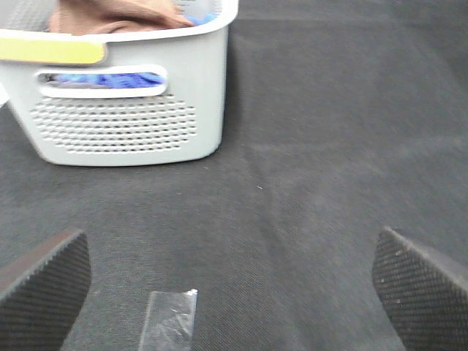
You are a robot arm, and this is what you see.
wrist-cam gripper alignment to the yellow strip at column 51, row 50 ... 133mm to the left, then 52mm up
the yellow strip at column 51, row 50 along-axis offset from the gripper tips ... 184mm
